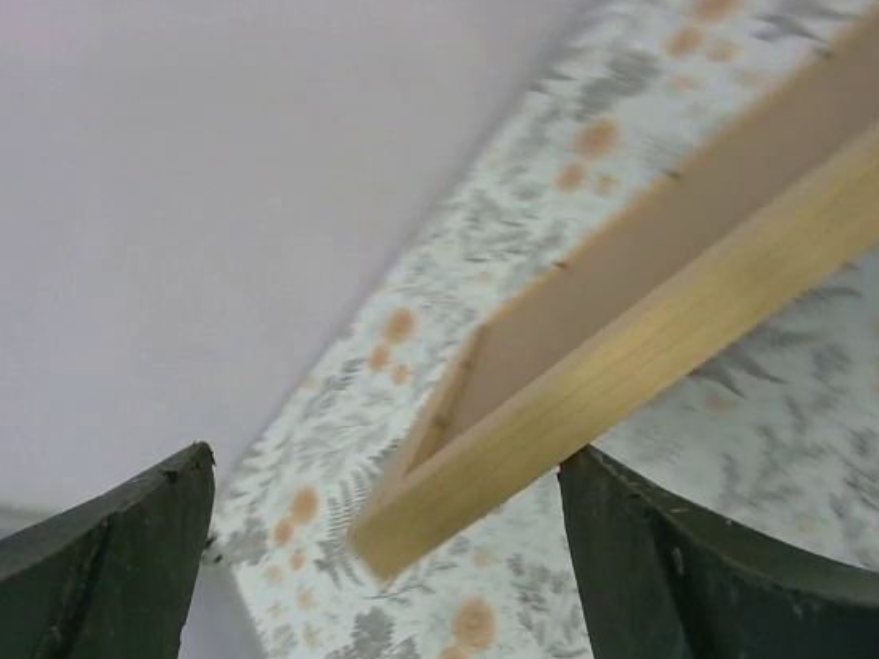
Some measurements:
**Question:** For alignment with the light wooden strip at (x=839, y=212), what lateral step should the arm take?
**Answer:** 8.3 centimeters right.

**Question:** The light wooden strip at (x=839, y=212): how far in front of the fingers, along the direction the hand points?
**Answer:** About 1.3 centimeters.

